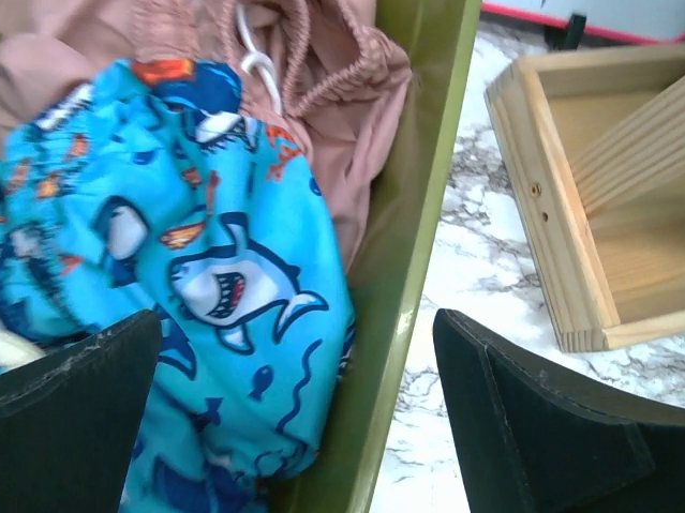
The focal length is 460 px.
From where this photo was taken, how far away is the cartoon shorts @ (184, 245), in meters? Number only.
0.189
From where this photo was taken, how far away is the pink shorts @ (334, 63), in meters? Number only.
0.254
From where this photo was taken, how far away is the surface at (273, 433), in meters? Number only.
0.183
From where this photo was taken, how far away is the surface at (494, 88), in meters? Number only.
0.408
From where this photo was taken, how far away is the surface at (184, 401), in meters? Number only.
0.176
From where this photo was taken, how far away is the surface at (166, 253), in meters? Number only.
0.187
